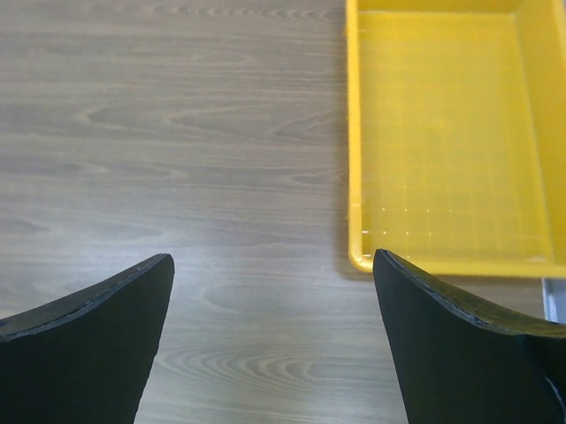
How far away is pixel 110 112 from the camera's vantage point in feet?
1.46

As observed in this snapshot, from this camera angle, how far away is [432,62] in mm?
452

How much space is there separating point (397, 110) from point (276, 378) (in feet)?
1.12

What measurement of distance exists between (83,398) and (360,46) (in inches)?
19.12

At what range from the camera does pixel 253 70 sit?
17.97 inches

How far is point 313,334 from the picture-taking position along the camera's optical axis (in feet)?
1.22

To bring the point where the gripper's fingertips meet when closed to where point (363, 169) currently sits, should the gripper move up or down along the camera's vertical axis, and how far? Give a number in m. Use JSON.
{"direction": "up", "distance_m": 0.073}

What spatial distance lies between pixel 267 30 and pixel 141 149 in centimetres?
23.4

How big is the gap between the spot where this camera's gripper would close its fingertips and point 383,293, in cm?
4.7

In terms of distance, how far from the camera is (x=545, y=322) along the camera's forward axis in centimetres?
7.5

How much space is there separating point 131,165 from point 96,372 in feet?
1.24

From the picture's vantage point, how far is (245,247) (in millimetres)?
396

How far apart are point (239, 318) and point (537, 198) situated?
367mm

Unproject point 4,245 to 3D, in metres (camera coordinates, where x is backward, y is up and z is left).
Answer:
(-0.403, -0.036, 0.327)

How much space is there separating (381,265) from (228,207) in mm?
290

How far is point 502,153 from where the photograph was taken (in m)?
0.42

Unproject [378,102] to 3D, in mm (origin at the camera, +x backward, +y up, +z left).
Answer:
(-438, 140, -117)

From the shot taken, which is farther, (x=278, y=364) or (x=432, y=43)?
(x=432, y=43)

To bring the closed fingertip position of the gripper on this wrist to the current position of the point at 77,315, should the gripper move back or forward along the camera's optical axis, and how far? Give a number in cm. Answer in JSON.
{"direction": "back", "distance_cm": 6.7}

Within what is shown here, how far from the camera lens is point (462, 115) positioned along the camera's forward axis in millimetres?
431

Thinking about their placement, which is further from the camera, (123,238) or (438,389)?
(123,238)

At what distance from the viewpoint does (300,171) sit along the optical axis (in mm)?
418

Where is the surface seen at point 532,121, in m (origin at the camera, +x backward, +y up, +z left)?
(-0.424, 0.114, -0.305)

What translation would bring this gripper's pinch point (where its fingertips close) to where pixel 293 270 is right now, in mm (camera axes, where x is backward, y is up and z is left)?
(-239, -43, -14)

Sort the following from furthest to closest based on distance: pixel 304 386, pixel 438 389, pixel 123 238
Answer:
pixel 123 238
pixel 304 386
pixel 438 389

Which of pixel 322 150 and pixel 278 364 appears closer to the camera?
pixel 278 364

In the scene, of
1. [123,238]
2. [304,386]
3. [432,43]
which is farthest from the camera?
[432,43]
